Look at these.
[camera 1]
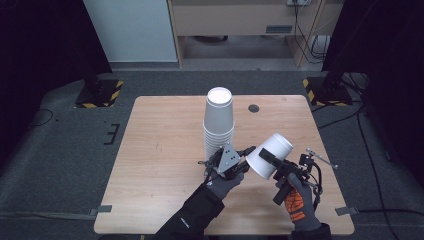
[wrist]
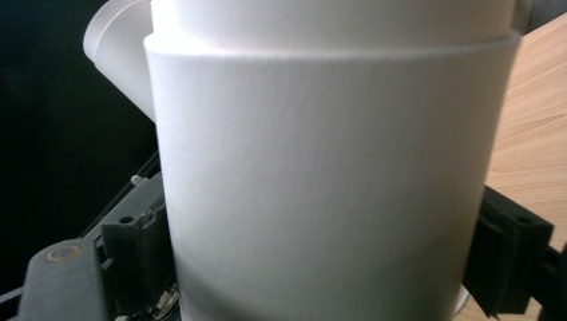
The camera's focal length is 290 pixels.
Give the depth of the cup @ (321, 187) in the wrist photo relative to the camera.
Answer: 4.7 cm from the camera.
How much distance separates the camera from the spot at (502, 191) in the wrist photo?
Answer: Around 26.9 cm.
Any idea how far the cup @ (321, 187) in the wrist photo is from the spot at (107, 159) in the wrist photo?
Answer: Roughly 135.8 cm in a straight line.
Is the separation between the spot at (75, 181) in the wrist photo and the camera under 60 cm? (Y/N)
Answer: N
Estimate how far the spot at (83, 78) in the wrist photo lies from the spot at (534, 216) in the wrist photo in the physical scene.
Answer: roughly 136.9 cm
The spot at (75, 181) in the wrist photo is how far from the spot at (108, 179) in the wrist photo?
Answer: Just about 11.5 cm.
